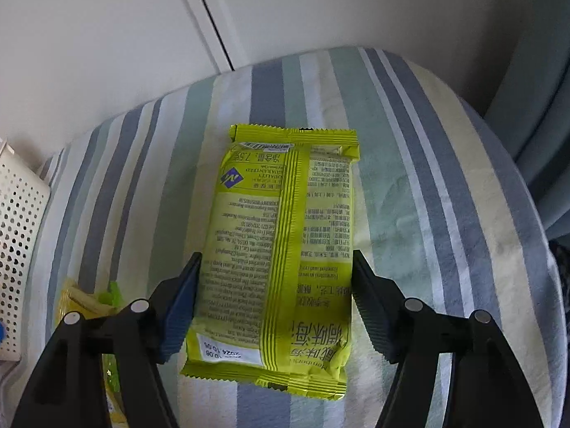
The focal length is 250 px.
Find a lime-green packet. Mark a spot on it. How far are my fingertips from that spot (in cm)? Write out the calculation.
Where the fingertips would meet: at (279, 260), depth ≈ 12.9 cm
Lime-green packet: at (278, 259), depth ≈ 10.0 cm
Forward = object depth - fingertip depth = 10.0 - 12.9 = -2.9 cm
Right of the fingertips ≈ -0.1 cm
Down from the fingertips ≈ -0.9 cm
Straight-line distance = √(forward² + right² + down²) = √((-2.9)² + (-0.1)² + (-0.9)²) = 3.0 cm
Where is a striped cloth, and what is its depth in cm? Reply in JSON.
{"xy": [401, 173], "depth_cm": 15.7}
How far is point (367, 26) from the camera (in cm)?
24.7
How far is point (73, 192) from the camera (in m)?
0.236
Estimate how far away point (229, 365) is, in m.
0.091
